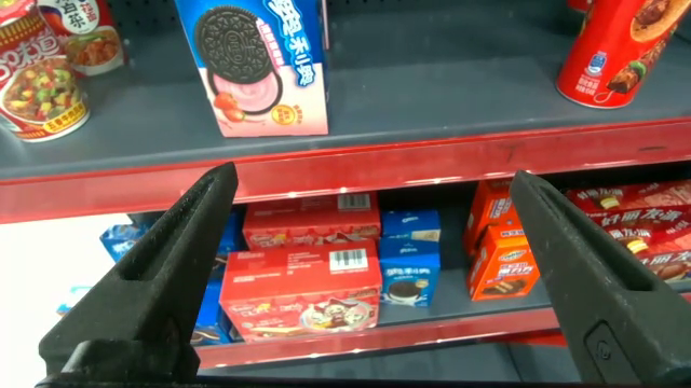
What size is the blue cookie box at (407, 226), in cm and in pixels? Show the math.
True size ~ 9.8 cm
Edges: (382, 226), (439, 226)
Size in pixels = 439 - 382 = 57 px
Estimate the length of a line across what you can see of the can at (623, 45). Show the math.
True size ~ 7.3 cm
Edges: (583, 22), (655, 64)
Size in pixels = sqrt((655 - 583)**2 + (64 - 22)**2) = 83 px
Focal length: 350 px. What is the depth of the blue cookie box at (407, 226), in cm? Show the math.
Depth = focal length * true size / size in pixels = 350 * 9.8 / 57 = 60.2 cm
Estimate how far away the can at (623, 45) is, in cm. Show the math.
Depth = focal length * true size / size in pixels = 350 * 7.3 / 83 = 30.8 cm
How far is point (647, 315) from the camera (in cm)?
7.0
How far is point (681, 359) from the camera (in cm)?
6.3
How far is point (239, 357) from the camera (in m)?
0.627
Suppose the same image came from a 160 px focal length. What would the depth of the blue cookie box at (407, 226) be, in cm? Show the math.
Depth = focal length * true size / size in pixels = 160 * 9.8 / 57 = 27.5 cm
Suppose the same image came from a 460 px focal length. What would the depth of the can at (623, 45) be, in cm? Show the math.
Depth = focal length * true size / size in pixels = 460 * 7.3 / 83 = 40.5 cm
